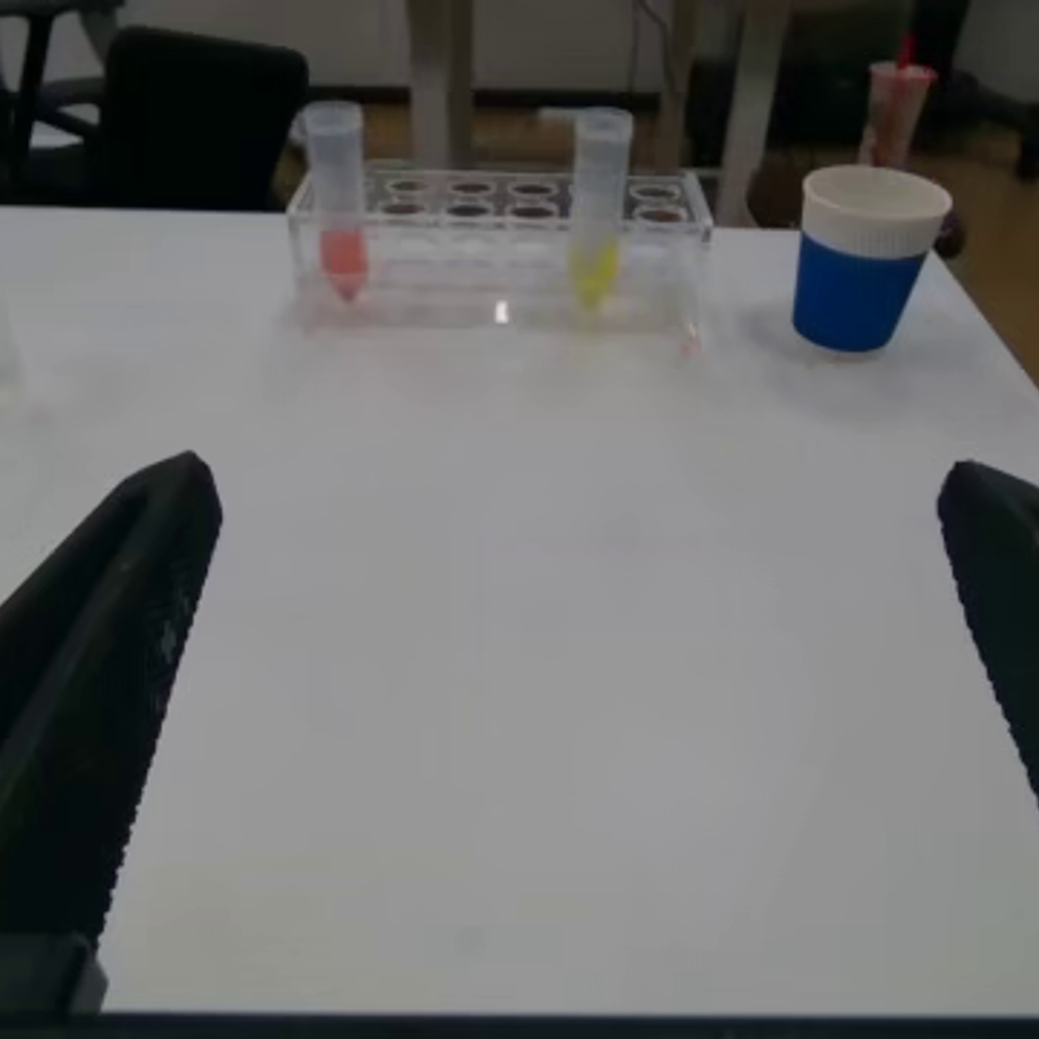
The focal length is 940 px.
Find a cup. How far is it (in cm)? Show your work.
Location: (878, 206)
Edge pixels: (865, 349), (879, 168)
Apparent size = sqrt((879 - 865)**2 + (349 - 168)**2) = 182 px
Actual size ~ 10.5 cm
Depth = focal length * actual size / apparent size = 940 * 10.5 / 182 = 54.2 cm
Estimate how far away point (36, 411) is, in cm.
49.9
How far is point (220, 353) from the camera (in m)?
0.545
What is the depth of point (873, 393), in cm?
52.5
